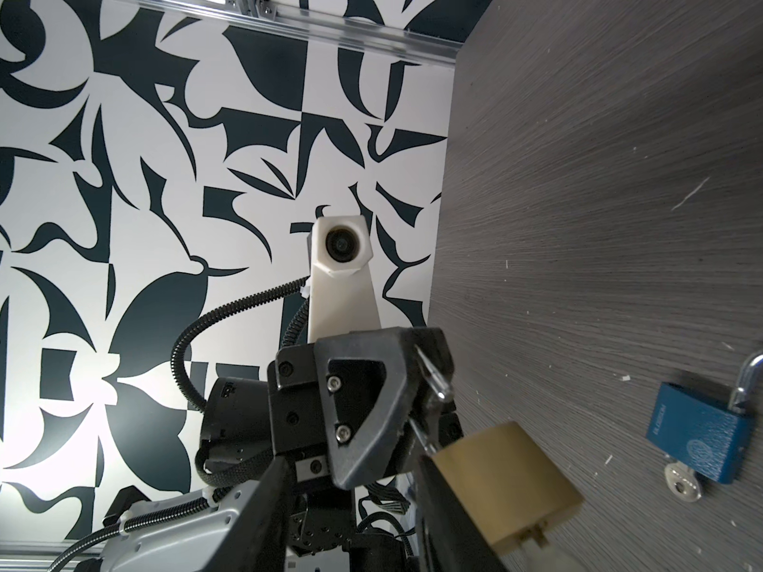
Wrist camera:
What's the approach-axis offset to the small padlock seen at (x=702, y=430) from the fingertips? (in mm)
about 55 mm
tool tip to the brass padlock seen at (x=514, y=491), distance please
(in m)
about 0.046 m
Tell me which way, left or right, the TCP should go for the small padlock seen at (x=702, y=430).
right
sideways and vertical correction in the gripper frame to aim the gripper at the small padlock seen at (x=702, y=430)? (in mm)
right 184 mm, down 48 mm
